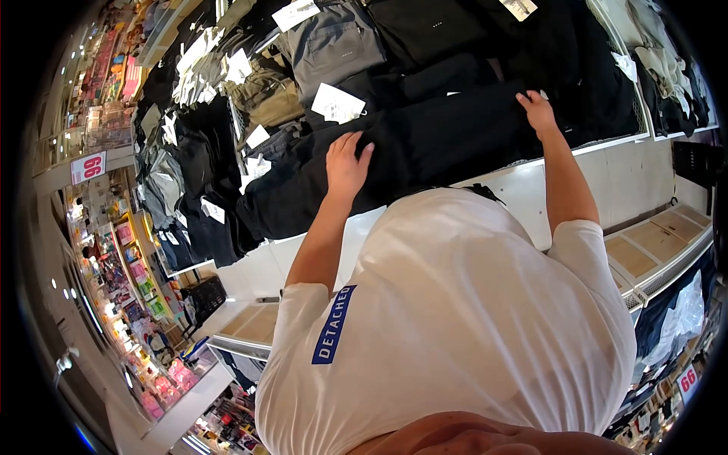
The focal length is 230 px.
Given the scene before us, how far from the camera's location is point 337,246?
47.5cm

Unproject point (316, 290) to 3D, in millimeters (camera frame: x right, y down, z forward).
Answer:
(-107, 120, 403)

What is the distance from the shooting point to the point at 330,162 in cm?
49.5

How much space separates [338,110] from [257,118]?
0.41m

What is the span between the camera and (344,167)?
0.47 meters

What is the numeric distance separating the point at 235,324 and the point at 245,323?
0.15 meters

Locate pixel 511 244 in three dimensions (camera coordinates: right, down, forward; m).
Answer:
(0.176, 0.026, 0.267)

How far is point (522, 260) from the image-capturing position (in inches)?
9.39

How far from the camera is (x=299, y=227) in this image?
663mm

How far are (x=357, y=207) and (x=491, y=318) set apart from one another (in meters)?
0.48

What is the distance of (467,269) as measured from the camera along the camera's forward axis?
0.837 feet

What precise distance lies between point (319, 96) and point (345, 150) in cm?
17.3

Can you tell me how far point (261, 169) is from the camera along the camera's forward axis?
0.65m

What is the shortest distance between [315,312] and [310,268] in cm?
9.3

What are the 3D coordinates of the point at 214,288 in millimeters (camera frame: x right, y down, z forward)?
(-1767, 709, 2059)

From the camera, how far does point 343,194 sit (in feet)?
1.53

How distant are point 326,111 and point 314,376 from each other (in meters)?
0.54

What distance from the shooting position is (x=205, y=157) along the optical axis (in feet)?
2.21
